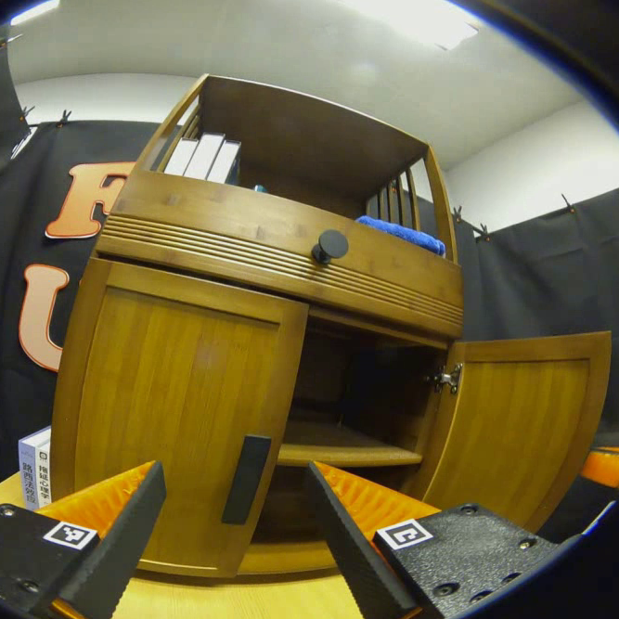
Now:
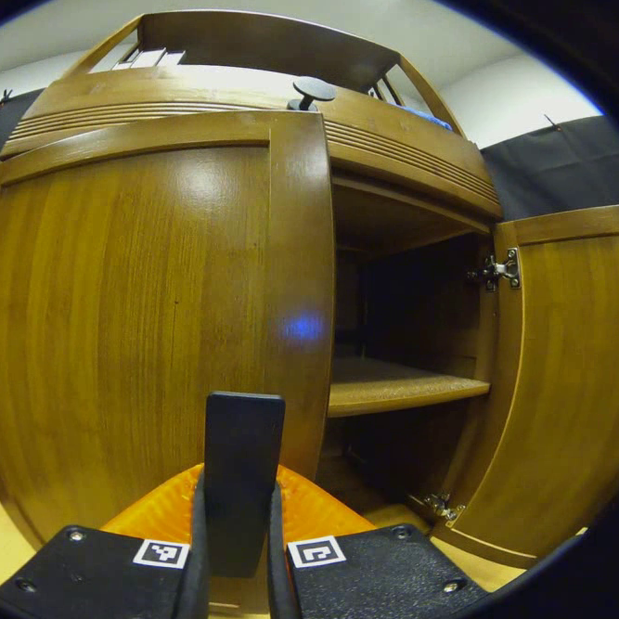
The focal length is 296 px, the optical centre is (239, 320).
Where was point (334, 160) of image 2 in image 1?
[332, 302]
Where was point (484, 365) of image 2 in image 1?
[422, 443]
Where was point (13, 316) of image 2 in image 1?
[107, 382]
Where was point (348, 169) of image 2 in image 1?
[341, 308]
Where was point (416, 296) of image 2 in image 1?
[385, 384]
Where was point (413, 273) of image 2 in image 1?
[387, 365]
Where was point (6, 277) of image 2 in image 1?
[104, 355]
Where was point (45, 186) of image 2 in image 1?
[138, 299]
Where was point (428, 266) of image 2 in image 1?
[398, 363]
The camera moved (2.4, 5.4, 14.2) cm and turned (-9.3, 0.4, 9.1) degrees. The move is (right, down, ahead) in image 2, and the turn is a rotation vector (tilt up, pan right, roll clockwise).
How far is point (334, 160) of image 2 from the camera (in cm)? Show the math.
In image 1: (332, 302)
Lens distortion: too large to triangulate
Estimated depth ≈ 20.9 cm
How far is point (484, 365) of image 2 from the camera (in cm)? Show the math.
In image 1: (422, 443)
Lens distortion: too large to triangulate
Estimated depth ≈ 26.9 cm
